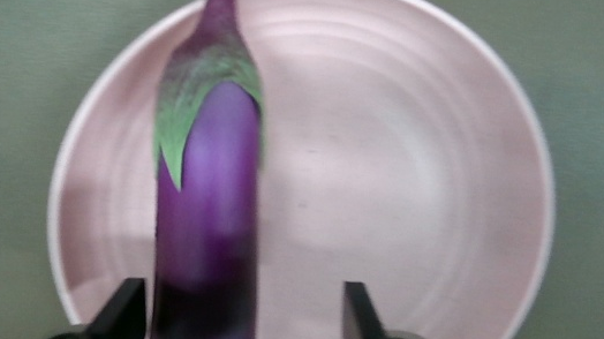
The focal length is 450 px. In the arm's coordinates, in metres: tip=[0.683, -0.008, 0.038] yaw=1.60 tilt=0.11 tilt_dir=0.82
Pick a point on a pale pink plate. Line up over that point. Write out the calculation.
Pale pink plate: pixel (407, 153)
Going straight down, the gripper lands at: (244, 315)
Gap right in the image ~ 0.072 m
Gap up in the image ~ 0.053 m
Image right, in the arm's axes = (cos(yaw), sin(yaw)) = (cos(1.60), sin(1.60)) = (-0.029, 1.000)
Image up, in the arm's axes = (-sin(yaw), cos(yaw)) = (-1.000, -0.029)
Move = gap right * image right + gap up * image up = 0.072 * (-0.029, 1.000) + 0.053 * (-1.000, -0.029) = (-0.055, 0.070) m
Target = tip + move = (0.683, -0.008) + (-0.055, 0.070) = (0.628, 0.062) m
Length of the move = sqrt((-0.055)**2 + 0.070**2) = 0.089 m
Lined up before the move (within 0.02 m)? 0.089 >= 0.02, so no
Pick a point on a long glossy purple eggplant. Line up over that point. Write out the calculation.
Long glossy purple eggplant: pixel (206, 246)
Going straight down, the gripper lands at: (244, 315)
Gap right in the image ~ -0.010 m
Gap up in the image ~ 0.038 m
Image right, in the arm's axes = (cos(yaw), sin(yaw)) = (cos(1.60), sin(1.60)) = (-0.029, 1.000)
Image up, in the arm's axes = (-sin(yaw), cos(yaw)) = (-1.000, -0.029)
Move = gap right * image right + gap up * image up = -0.010 * (-0.029, 1.000) + 0.038 * (-1.000, -0.029) = (-0.038, -0.011) m
Target = tip + move = (0.683, -0.008) + (-0.038, -0.011) = (0.645, -0.019) m
Length of the move = sqrt((-0.038)**2 + (-0.011)**2) = 0.040 m
Lined up before the move (within 0.02 m)? 0.040 >= 0.02, so no
